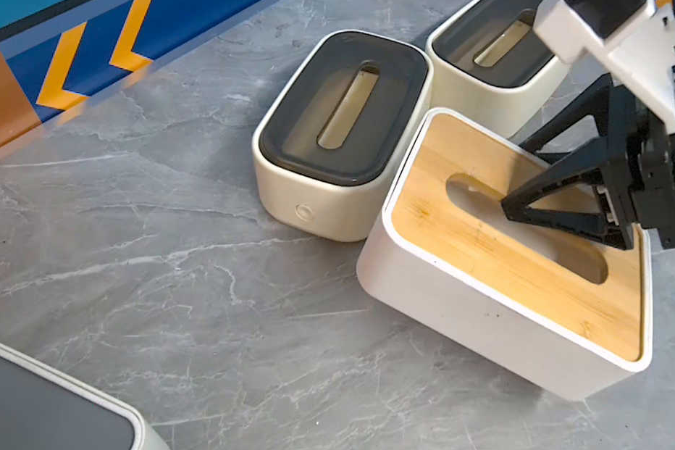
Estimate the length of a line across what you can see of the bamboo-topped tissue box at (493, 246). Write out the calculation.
True span ≈ 17.5 cm
Endpoints: (390, 191), (650, 331)
Apparent span = √((650 − 390)² + (331 − 191)²) = 295 px
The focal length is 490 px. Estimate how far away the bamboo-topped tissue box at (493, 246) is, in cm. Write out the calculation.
Depth = focal length × true span ÷ apparent span = 490 × 17.5 ÷ 295 = 29.1 cm
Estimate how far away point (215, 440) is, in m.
0.324
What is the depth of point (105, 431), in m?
0.267
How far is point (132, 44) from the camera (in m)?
0.546
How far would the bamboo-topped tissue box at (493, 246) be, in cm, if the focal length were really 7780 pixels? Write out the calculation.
Depth = focal length × true span ÷ apparent span = 7780 × 17.5 ÷ 295 = 461.5 cm
